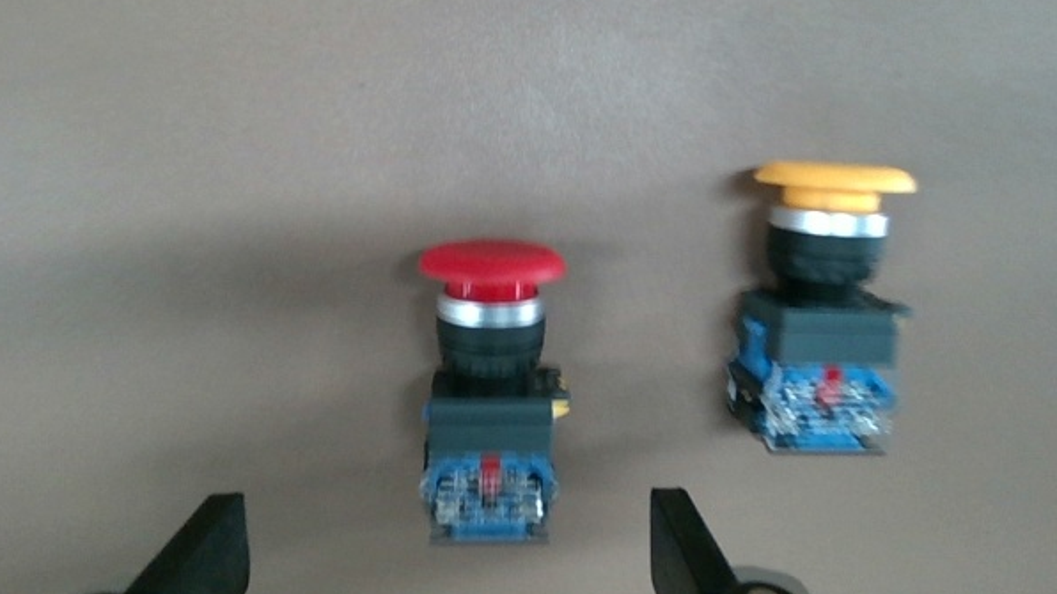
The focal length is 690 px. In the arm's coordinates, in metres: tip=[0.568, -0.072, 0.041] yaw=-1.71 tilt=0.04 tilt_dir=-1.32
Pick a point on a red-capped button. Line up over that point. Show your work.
Red-capped button: pixel (490, 376)
Where the gripper would land: (449, 474)
Offset right in the picture ≈ 0.012 m
Offset up in the picture ≈ 0.026 m
Picture right, in the arm's axes = (cos(yaw), sin(yaw)) = (cos(-1.71), sin(-1.71)) = (-0.139, -0.990)
Picture up, in the arm's axes = (-sin(yaw), cos(yaw)) = (0.990, -0.139)
Move = offset right · picture right + offset up · picture up = 0.012 · (-0.139, -0.990) + 0.026 · (0.990, -0.139) = (0.024, -0.015) m
Target = tip + move = (0.568, -0.072) + (0.024, -0.015) = (0.592, -0.087) m
Length of the move = √(0.024² + (-0.015)²) = 0.028 m
Lined up already (within 0.02 m)? 0.028 ≥ 0.02, so no
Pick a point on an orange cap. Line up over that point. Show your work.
Orange cap: pixel (834, 179)
Where the gripper would land: (449, 474)
Offset right in the picture ≈ 0.100 m
Offset up in the picture ≈ 0.076 m
Picture right, in the arm's axes = (cos(yaw), sin(yaw)) = (cos(-1.71), sin(-1.71)) = (-0.139, -0.990)
Picture up, in the arm's axes = (-sin(yaw), cos(yaw)) = (0.990, -0.139)
Move = offset right · picture right + offset up · picture up = 0.100 · (-0.139, -0.990) + 0.076 · (0.990, -0.139) = (0.061, -0.110) m
Target = tip + move = (0.568, -0.072) + (0.061, -0.110) = (0.629, -0.182) m
Length of the move = √(0.061² + (-0.110)²) = 0.126 m
Lined up already (within 0.02 m)? 0.126 ≥ 0.02, so no
